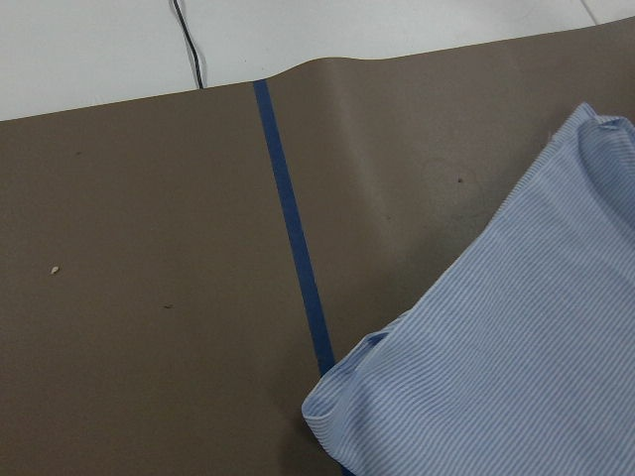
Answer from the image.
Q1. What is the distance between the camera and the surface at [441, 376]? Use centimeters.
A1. approx. 26.2 centimeters

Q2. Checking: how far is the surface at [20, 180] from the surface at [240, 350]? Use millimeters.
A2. approx. 192 millimeters

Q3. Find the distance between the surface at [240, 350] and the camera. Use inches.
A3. approx. 10.8 inches

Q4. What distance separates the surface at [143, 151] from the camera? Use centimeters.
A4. approx. 32.3 centimeters

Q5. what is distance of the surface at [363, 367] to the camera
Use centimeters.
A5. approx. 26.0 centimeters

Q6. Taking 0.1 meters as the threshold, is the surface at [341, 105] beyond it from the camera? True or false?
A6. true

